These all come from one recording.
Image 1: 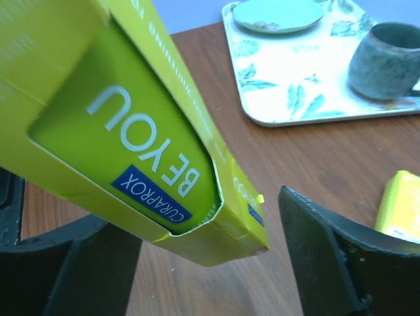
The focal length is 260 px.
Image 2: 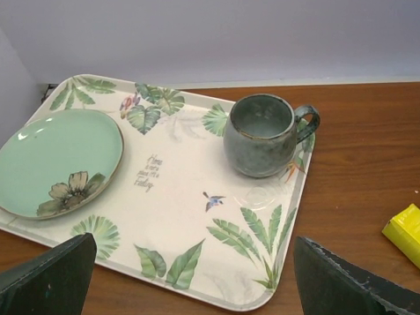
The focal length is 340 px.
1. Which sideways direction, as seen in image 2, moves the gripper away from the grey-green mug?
left
